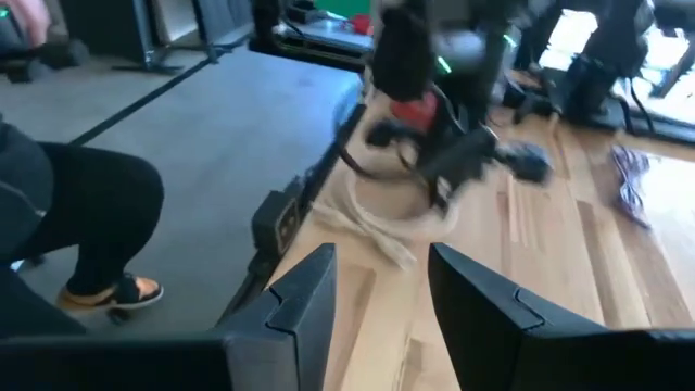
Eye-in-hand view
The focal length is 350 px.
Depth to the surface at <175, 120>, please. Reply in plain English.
Maybe 200.0 centimeters.
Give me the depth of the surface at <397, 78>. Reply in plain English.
I'd estimate 27.4 centimeters.
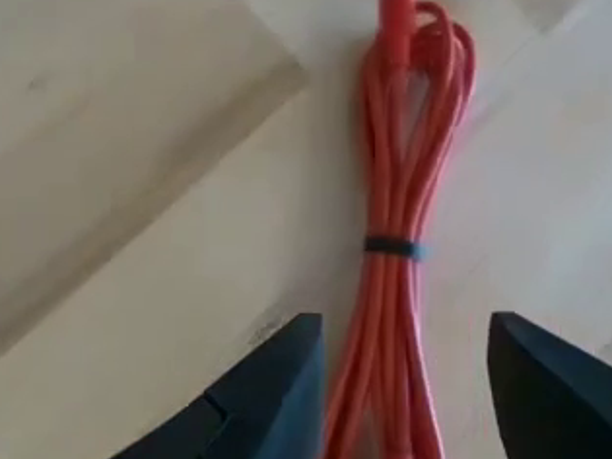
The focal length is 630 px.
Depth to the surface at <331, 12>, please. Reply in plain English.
Maybe 18.1 centimeters.
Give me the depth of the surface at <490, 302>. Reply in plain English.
I'd estimate 18.5 centimeters.
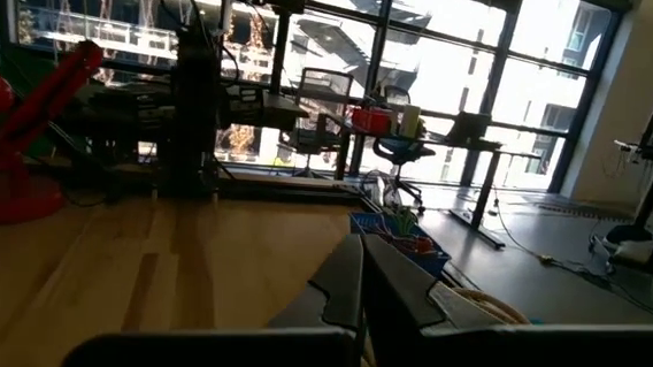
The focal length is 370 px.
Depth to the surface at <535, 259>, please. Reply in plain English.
Maybe 287.1 centimeters.
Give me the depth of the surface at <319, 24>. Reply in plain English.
I'd estimate 347.6 centimeters.
